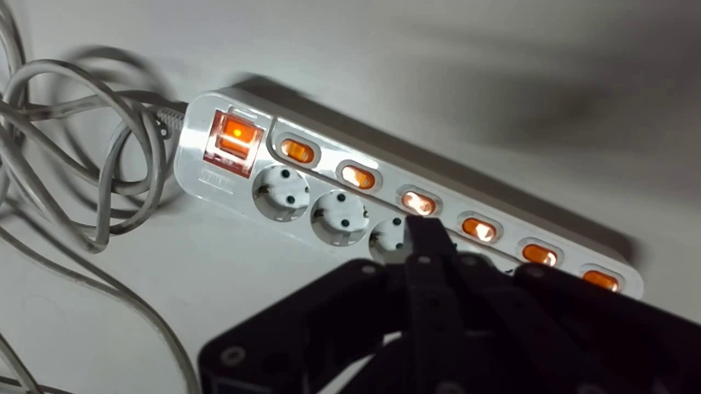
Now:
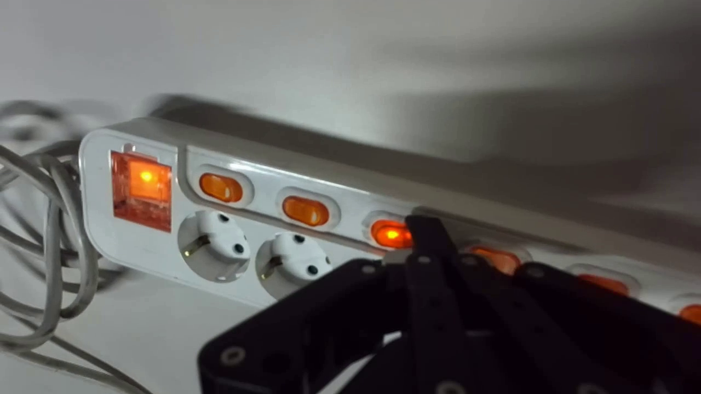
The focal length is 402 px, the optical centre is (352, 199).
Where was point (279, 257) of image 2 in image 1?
[322, 210]
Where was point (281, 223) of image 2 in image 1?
[337, 183]
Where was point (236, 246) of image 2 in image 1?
[289, 197]
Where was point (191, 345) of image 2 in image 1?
[213, 274]
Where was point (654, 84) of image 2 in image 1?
[587, 134]
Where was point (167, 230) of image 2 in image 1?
[246, 176]
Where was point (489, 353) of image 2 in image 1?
on the gripper
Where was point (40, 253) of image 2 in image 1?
[92, 176]
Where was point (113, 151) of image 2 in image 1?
[217, 110]
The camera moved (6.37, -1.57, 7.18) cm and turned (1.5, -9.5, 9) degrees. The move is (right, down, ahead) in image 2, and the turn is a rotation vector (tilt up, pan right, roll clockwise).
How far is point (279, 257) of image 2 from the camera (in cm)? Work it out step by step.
Match in image 1: (322, 210)
Lens distortion: small
With the camera's turn undone = (322, 210) rotated by (-1.5, 9.5, -9) degrees = (391, 220)
Parallax in x = 391 − 279 = 112 px
Pixels from centre = 391 − 352 = 39 px
Depth = (focal length × move right − pixels from centre × move ahead) / parallax = (402 × 6.37 − 39 × 7.18) / 112 = (2560.74 − 280.02) / 112 = 2280.72 / 112 = 20.4 cm
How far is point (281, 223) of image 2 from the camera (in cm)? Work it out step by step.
Match in image 1: (337, 183)
Lens distortion: small
With the camera's turn undone = (337, 183) rotated by (-1.5, 9.5, -9) degrees = (402, 191)
Parallax in x = 402 − 281 = 121 px
Pixels from centre = 402 − 352 = 50 px
Depth = (focal length × move right − pixels from centre × move ahead) / parallax = (402 × 6.37 − 50 × 7.18) / 121 = (2560.74 − 359) / 121 = 2201.74 / 121 = 18.2 cm
